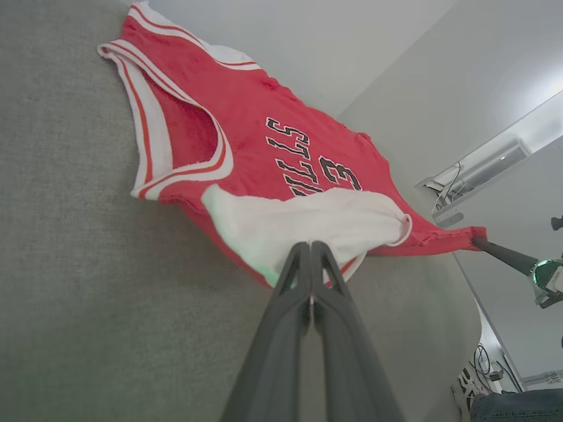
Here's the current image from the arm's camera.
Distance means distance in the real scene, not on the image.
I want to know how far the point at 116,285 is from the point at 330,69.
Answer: Around 66.6 centimetres
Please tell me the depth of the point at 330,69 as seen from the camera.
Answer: Around 66.7 centimetres
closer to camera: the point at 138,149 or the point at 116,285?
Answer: The point at 116,285
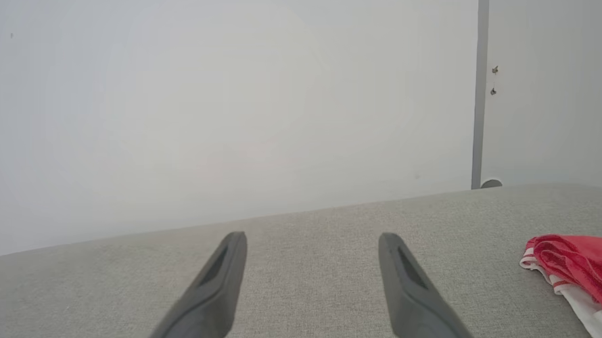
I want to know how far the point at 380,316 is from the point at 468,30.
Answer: Around 47.9 centimetres
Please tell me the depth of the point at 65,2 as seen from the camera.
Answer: Around 54.1 centimetres
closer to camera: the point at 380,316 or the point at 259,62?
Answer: The point at 380,316
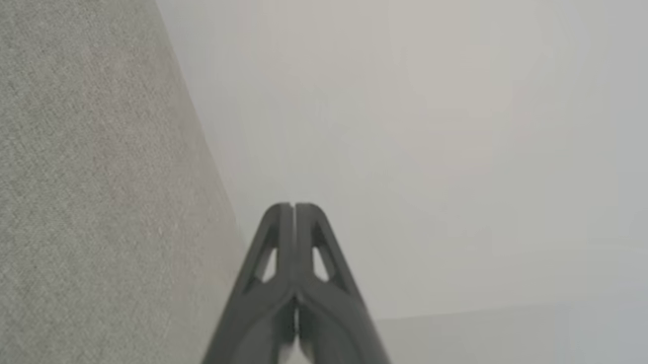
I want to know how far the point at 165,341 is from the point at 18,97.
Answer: Around 16.4 centimetres
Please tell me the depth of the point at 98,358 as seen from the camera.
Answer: Around 22.3 centimetres
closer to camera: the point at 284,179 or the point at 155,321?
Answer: The point at 155,321
